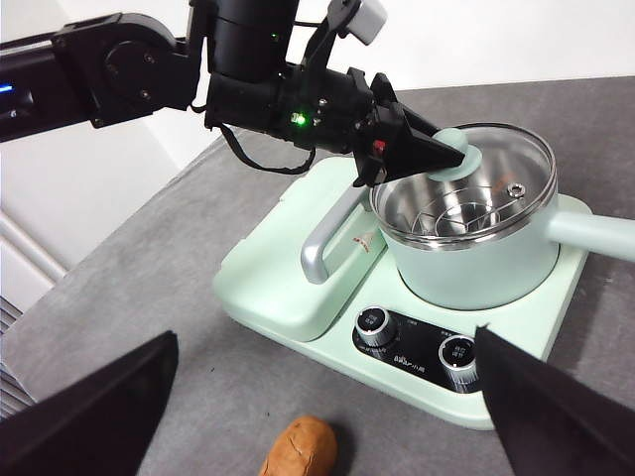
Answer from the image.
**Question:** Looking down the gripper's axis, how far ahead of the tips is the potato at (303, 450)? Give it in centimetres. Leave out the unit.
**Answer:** 18.2

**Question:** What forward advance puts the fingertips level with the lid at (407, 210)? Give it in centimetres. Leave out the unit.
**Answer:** 29.1

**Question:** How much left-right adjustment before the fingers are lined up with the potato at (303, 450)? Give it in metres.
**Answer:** left by 0.019

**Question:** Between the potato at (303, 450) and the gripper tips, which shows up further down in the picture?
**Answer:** the potato at (303, 450)

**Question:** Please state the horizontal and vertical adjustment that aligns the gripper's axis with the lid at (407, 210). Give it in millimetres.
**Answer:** right by 76, down by 56

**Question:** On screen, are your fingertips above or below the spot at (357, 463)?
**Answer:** above

